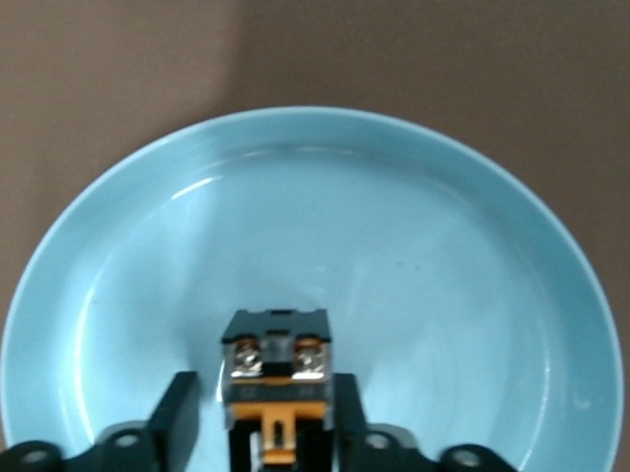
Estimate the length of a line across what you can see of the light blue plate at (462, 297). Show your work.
Physical size ≈ 17.5 cm
Edges: (6, 324), (609, 309)
Size in the image = √((609 - 6)² + (324 - 309)²) = 603 px
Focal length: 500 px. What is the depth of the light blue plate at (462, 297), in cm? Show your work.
Depth = focal length · physical size / size in the image = 500 · 17.5 / 603 = 14.5 cm
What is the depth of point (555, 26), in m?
0.138
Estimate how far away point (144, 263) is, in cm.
15.0
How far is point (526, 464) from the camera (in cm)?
15.9
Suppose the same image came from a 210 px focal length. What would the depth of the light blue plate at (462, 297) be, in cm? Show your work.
Depth = focal length · physical size / size in the image = 210 · 17.5 / 603 = 6.1 cm
